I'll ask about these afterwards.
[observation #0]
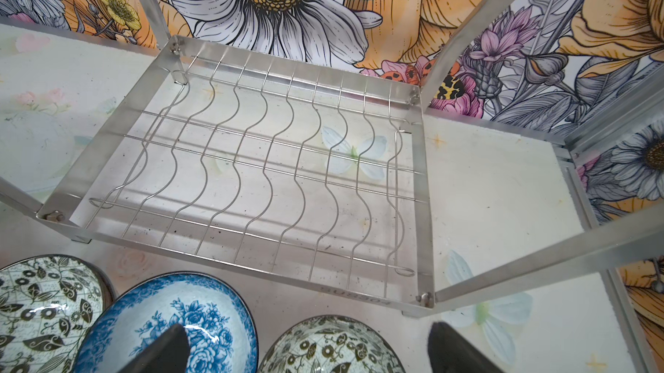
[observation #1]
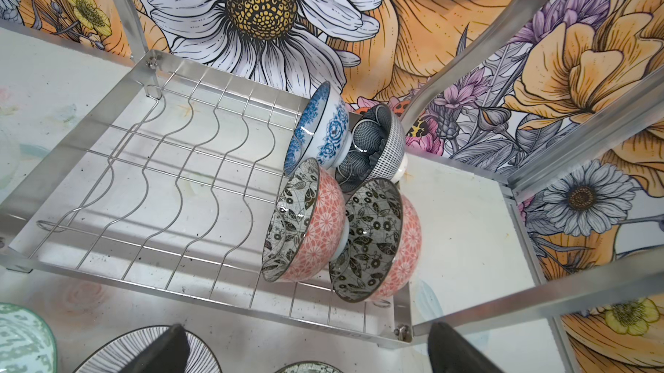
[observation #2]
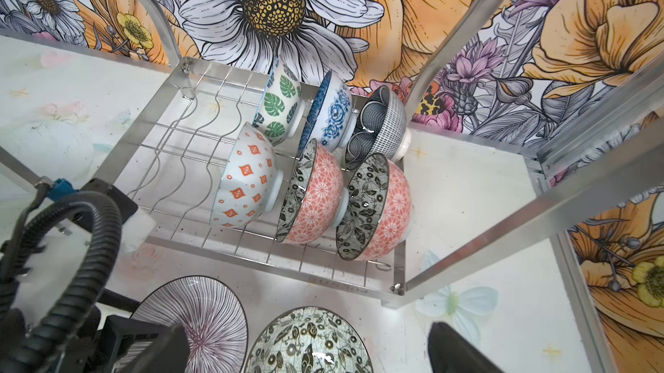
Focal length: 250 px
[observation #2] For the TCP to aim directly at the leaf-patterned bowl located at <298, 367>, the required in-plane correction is 8 mm to the left and 169 mm down.
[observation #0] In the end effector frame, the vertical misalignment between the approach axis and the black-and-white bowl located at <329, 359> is 136 mm down.
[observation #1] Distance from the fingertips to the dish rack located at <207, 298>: 205 mm.
